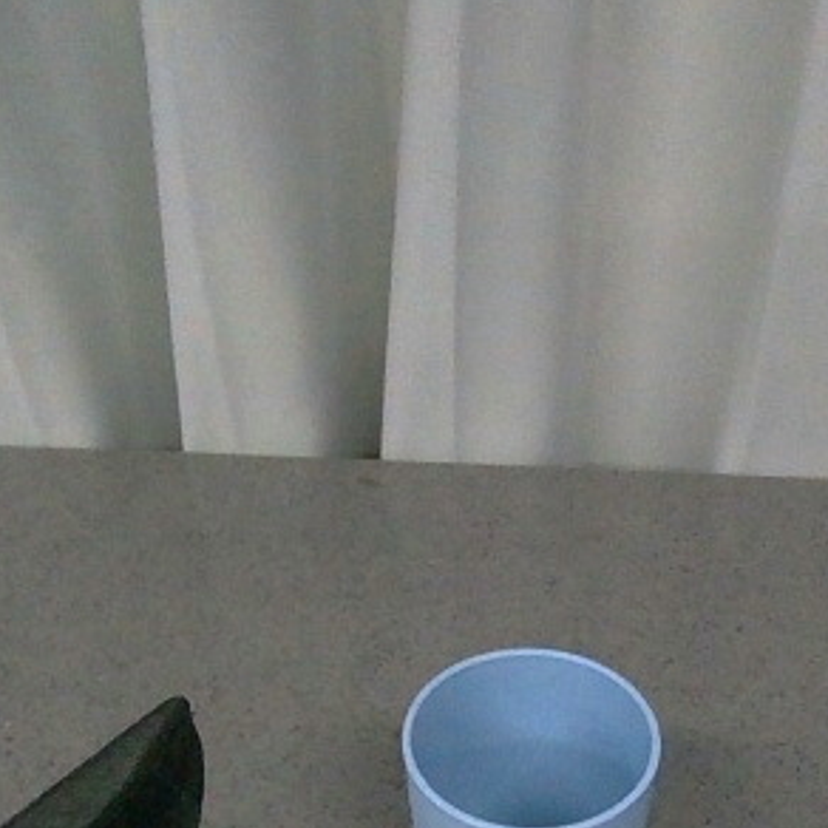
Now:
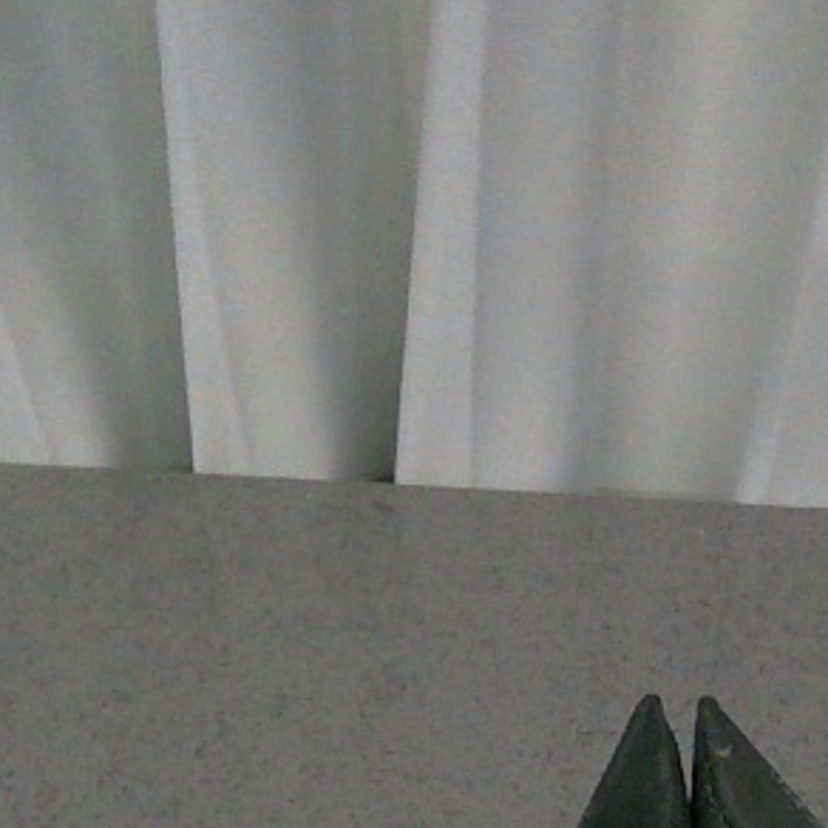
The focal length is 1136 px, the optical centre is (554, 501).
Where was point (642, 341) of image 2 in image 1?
[620, 317]
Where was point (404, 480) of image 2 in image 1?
[389, 456]
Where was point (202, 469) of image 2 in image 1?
[191, 448]
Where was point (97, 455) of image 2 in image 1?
[88, 436]
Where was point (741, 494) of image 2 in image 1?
[719, 465]
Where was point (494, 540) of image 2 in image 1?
[479, 513]
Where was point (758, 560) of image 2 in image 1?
[736, 528]
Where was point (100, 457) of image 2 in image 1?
[91, 439]
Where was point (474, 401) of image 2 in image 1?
[457, 377]
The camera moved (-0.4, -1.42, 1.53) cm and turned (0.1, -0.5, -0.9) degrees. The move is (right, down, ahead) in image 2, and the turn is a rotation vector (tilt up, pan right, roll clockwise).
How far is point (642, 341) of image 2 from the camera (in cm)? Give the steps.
Match in image 1: (620, 317)
Lens distortion: small
Without the rotation = (620, 317) rotated by (-0.1, 0.5, 0.9) degrees = (633, 320)
Disparity in y = 320 - 341 = -21 px
Pixels from centre = 320 - 501 = -181 px
Depth = (focal length × move down - pixels from centre × move ahead) / disparity = (1136 × (-1.42) - (-181) × 1.53) / (-21) = (-1613.12 - (-276.93)) / (-21) = -1336.19 / (-21) = 63.6 cm
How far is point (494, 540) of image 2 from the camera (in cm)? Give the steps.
Match in image 1: (479, 513)
Lens distortion: small
Without the rotation = (479, 513) rotated by (-0.1, 0.5, 0.9) degrees = (489, 514)
Disparity in y = 514 - 540 = -26 px
Pixels from centre = 514 - 501 = 13 px
Depth = (focal length × move down - pixels from centre × move ahead) / disparity = (1136 × (-1.42) - 13 × 1.53) / (-26) = (-1613.12 - 19.89) / (-26) = -1633.01 / (-26) = 62.8 cm
